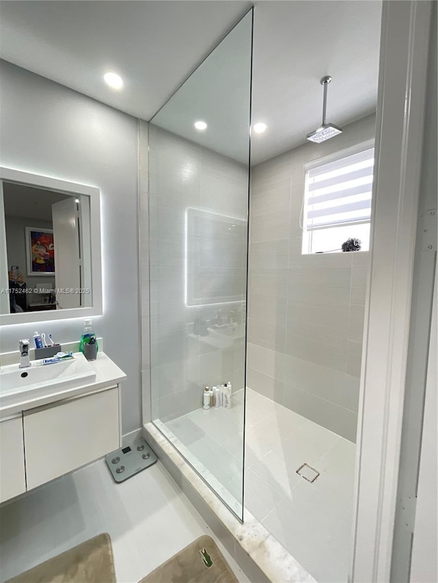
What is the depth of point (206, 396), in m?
2.199
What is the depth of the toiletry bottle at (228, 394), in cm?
209.6
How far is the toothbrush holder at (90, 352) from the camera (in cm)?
165.6
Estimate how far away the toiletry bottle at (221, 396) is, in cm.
213.7
